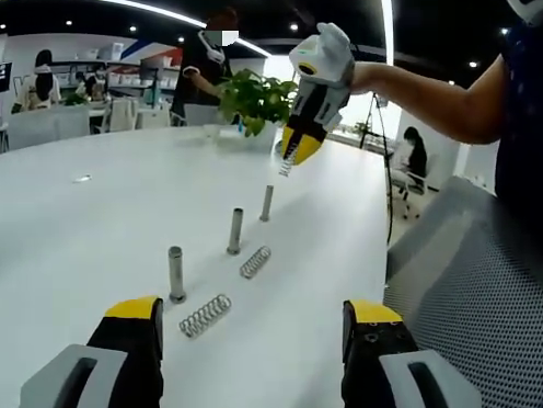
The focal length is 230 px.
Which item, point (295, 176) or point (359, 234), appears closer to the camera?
point (359, 234)

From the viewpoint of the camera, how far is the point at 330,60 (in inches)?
9.47

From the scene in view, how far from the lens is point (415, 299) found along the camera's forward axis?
0.233 m

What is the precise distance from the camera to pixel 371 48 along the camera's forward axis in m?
3.657

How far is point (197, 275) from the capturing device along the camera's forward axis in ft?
0.762

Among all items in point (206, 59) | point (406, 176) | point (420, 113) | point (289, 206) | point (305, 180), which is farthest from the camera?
point (406, 176)

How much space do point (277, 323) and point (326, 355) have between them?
5.6 centimetres

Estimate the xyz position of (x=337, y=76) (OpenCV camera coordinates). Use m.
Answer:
(0.086, -0.160, 0.254)

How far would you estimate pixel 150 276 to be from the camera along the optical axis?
21.2 centimetres

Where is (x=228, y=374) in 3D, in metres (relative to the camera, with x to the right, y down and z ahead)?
(-0.030, 0.129, 0.138)

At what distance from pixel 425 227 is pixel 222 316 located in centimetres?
31.3

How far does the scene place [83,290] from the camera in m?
0.162

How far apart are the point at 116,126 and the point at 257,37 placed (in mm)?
3922

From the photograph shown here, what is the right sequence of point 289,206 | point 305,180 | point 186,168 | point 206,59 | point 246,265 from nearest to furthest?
point 246,265 < point 289,206 < point 186,168 < point 305,180 < point 206,59

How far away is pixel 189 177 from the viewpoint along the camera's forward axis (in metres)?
0.508

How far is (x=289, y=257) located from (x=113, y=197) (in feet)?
1.039

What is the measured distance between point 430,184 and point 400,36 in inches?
123.39

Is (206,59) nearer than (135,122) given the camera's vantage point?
Yes

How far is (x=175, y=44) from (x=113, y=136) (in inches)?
174.30

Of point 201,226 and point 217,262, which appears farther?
point 201,226

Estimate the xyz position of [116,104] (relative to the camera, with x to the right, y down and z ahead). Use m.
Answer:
(-1.792, -1.138, 2.070)

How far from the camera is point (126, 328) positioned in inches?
2.74

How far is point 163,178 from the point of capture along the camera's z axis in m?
0.472
